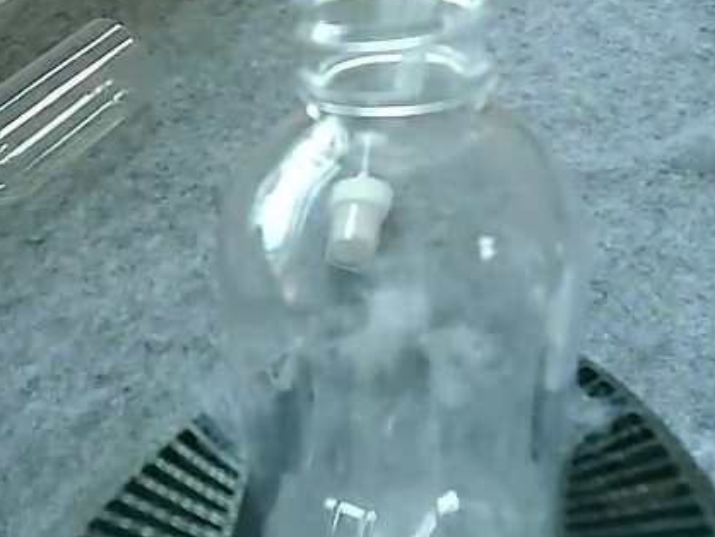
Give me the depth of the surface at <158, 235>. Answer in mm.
298mm.
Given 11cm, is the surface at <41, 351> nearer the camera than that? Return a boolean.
False
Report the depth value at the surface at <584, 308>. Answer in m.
0.240m.
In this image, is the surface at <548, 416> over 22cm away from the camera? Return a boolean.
False
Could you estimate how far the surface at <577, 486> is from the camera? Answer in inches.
3.7in.
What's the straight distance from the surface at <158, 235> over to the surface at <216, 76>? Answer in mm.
112mm.
